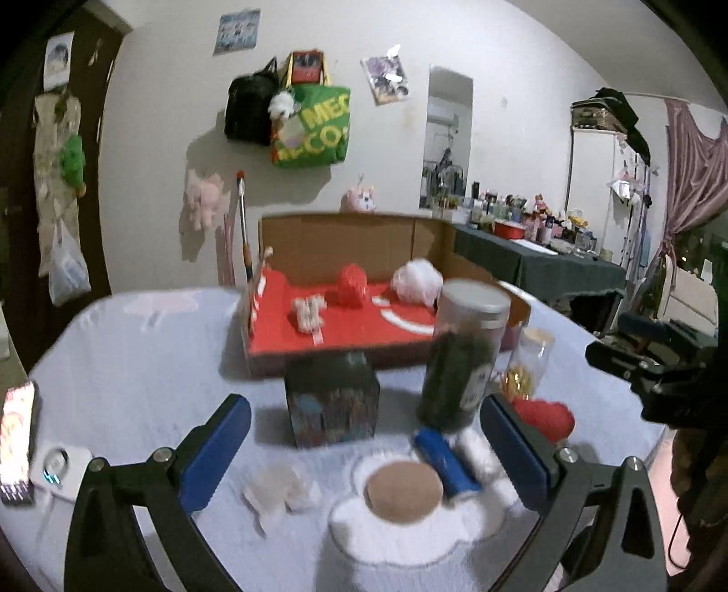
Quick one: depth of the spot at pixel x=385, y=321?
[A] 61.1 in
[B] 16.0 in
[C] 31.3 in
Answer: B
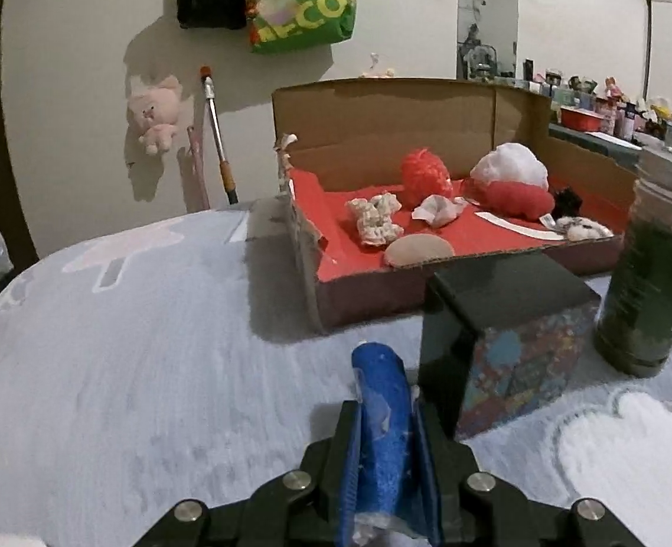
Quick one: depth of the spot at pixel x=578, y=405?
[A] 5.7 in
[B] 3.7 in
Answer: A
